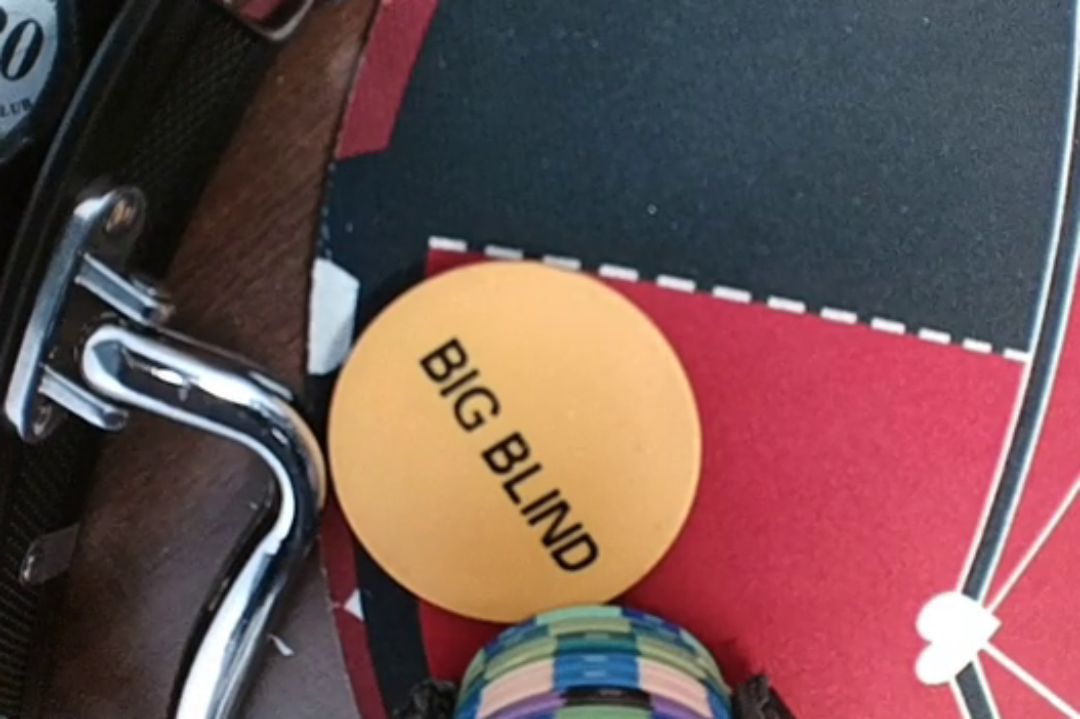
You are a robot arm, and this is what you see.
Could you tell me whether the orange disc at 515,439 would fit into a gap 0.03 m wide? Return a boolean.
false
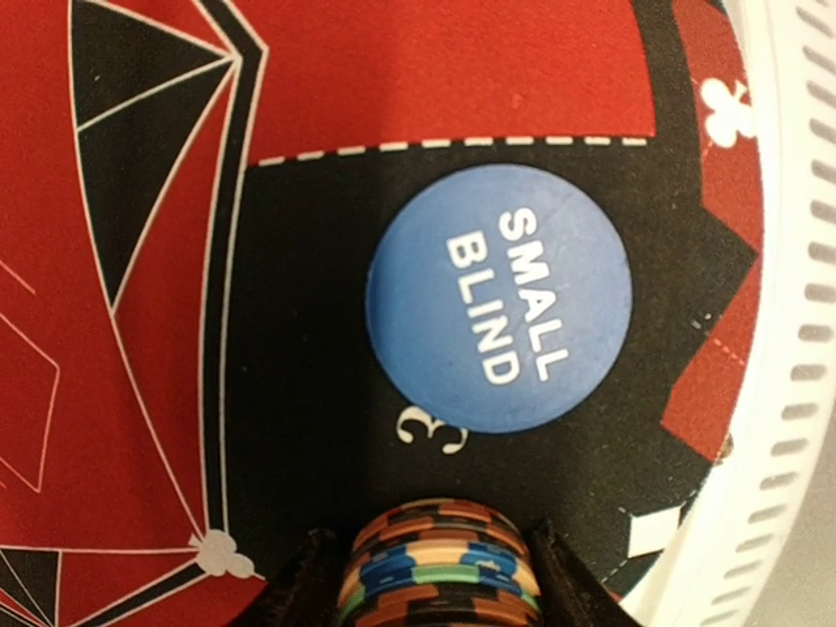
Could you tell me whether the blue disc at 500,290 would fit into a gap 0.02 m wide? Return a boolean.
false
